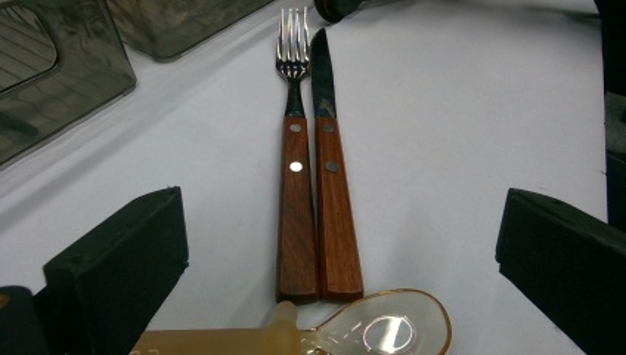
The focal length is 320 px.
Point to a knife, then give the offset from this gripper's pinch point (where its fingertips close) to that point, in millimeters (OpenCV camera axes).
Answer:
(332, 184), offset (0, -4, 35)

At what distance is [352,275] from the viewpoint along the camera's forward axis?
12.2 centimetres

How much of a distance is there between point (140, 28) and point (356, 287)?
198mm

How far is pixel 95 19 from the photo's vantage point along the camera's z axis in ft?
0.512

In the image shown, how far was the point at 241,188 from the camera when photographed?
0.512ft

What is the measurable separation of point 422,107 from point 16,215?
0.220 m

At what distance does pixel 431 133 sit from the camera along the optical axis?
19.2 cm

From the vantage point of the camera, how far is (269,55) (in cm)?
22.9

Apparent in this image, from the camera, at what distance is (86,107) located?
171mm

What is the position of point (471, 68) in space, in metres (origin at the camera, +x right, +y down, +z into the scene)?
(0.120, -0.082, 0.242)

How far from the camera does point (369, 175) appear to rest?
0.551ft

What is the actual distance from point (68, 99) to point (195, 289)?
0.394 feet

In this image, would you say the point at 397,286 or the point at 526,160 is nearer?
the point at 397,286

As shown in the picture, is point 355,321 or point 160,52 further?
point 160,52

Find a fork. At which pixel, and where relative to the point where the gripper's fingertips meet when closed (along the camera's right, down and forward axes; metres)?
(293, 148), offset (-0.020, -0.022, 0.048)

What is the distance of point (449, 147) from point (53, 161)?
0.688 ft

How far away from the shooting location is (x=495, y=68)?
0.245m

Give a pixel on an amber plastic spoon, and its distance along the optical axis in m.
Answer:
(384, 330), 0.116 m

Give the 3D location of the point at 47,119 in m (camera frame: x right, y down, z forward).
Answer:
(-0.131, -0.029, 0.157)
